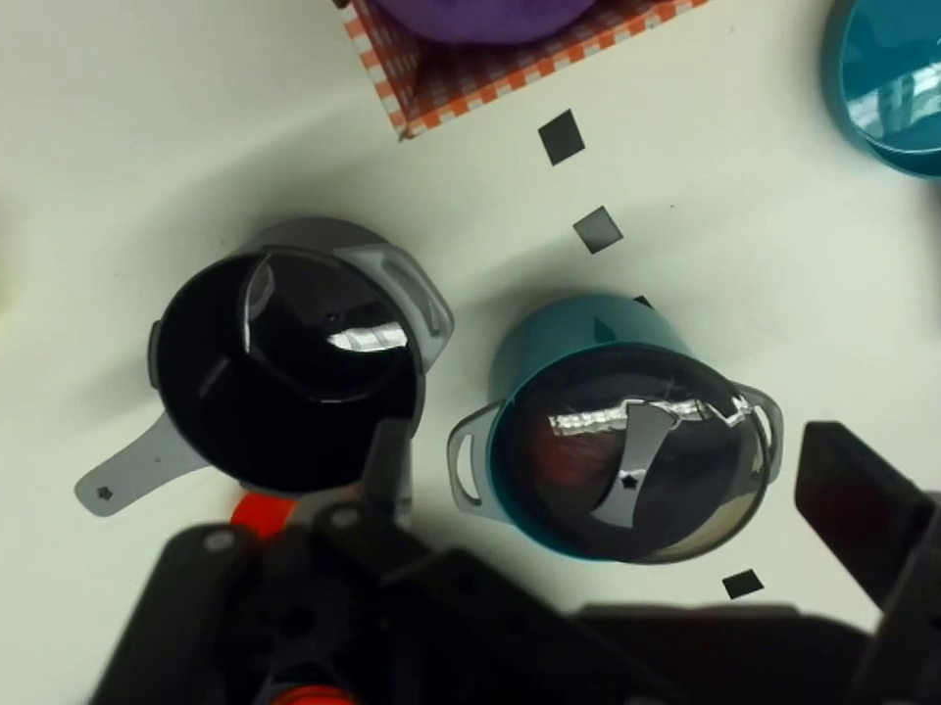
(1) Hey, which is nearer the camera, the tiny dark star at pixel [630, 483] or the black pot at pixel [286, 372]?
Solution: tiny dark star
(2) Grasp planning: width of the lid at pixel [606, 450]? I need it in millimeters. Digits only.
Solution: 124
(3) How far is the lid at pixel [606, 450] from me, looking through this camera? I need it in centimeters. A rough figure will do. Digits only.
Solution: 31
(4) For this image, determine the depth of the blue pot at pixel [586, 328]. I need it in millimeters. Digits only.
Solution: 320
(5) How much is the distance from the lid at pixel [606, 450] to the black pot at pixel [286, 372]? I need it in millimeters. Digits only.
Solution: 175
